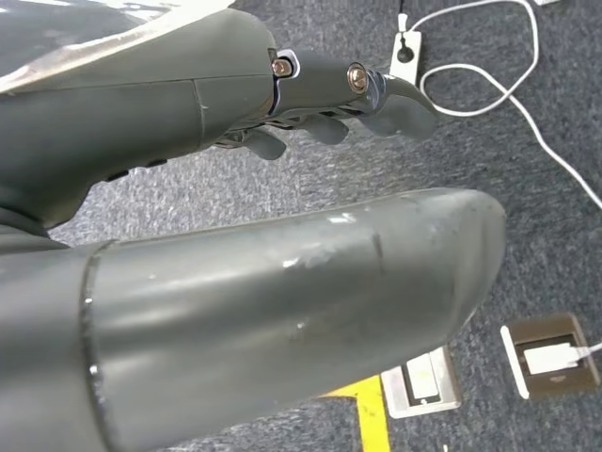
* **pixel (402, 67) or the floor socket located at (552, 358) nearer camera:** floor socket located at (552, 358)
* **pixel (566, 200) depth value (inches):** 26.1
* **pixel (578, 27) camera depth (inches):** 30.6
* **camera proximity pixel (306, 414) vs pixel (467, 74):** pixel (306, 414)
